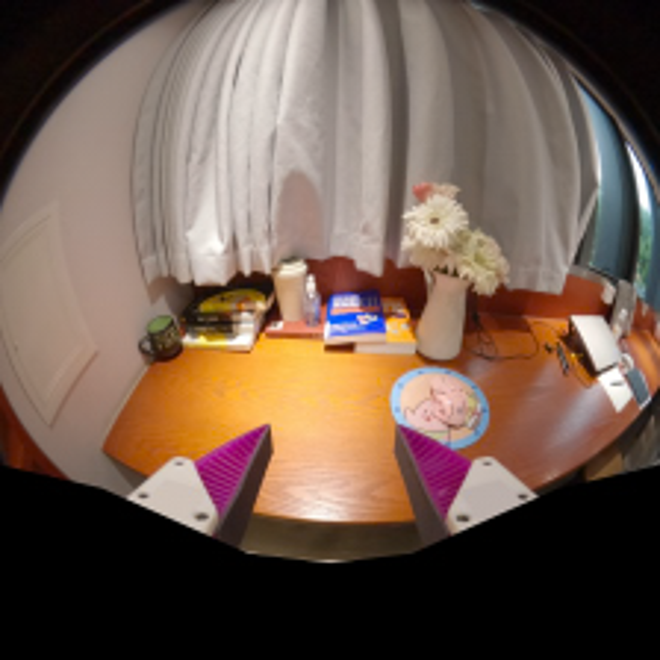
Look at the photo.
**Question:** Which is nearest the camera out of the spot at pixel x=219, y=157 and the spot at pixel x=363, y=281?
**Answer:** the spot at pixel x=219, y=157

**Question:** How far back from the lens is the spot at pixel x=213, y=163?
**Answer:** about 0.415 m

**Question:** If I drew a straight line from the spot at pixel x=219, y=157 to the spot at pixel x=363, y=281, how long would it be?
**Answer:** about 0.511 m

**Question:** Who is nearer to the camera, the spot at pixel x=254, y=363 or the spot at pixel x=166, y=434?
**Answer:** the spot at pixel x=166, y=434

